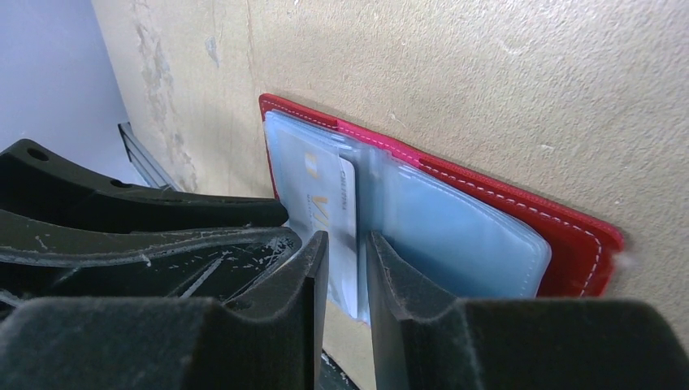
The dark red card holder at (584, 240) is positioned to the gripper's right.
